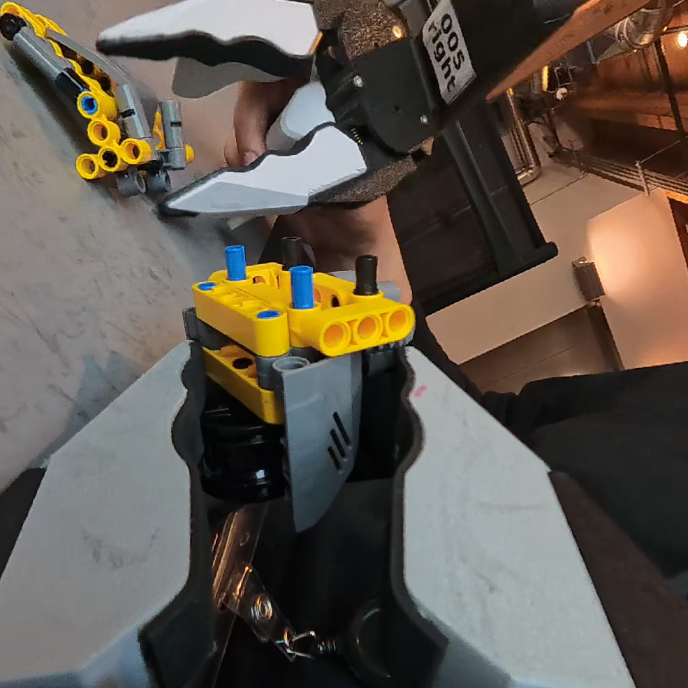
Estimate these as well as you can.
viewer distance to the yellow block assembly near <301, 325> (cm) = 11.5
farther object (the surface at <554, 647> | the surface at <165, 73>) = surface at <165, 73>
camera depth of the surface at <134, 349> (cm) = 16.2
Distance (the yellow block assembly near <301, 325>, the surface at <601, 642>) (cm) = 7.4
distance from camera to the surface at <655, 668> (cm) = 6.3
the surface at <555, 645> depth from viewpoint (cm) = 6.5
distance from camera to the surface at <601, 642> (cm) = 6.6
